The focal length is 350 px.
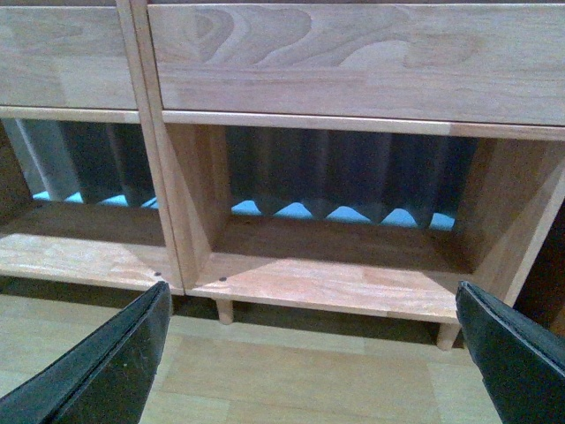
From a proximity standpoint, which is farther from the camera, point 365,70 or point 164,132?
point 164,132

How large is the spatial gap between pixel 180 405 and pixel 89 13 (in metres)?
0.622

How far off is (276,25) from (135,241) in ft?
2.006

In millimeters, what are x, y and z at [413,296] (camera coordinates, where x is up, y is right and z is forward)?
(-159, 260, 697)

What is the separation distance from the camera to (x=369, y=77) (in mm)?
432

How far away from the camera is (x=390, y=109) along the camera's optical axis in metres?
0.448

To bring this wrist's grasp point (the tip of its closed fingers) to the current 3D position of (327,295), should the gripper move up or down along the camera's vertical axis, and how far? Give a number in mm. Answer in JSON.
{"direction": "down", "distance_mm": 136}

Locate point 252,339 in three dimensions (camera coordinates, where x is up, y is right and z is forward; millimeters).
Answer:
(-252, -63, 717)

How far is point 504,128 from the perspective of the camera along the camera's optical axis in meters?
0.440

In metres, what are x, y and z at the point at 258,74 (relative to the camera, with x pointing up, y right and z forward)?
(0.182, -0.031, 0.450)

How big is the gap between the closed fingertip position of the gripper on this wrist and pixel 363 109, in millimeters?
399

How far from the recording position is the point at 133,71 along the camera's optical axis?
459 millimetres

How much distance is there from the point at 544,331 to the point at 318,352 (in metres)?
0.670

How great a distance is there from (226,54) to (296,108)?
0.111 metres

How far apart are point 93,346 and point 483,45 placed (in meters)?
0.480

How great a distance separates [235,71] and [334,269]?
1.529ft

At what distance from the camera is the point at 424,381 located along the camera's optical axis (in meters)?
0.649

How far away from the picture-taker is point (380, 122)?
0.456 m

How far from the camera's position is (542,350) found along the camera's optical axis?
7.2 cm

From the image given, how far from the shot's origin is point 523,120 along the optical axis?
1.423ft

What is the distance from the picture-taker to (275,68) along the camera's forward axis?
442mm

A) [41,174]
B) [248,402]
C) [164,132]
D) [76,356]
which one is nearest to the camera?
[76,356]

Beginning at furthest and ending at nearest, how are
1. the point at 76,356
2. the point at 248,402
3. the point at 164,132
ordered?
the point at 248,402, the point at 164,132, the point at 76,356

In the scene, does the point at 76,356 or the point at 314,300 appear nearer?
the point at 76,356

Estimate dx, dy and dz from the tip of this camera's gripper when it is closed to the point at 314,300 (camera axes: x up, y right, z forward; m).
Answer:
(-0.144, 0.055, 0.594)

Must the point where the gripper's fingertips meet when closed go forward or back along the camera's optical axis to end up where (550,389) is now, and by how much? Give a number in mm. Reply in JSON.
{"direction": "back", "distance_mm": 30}
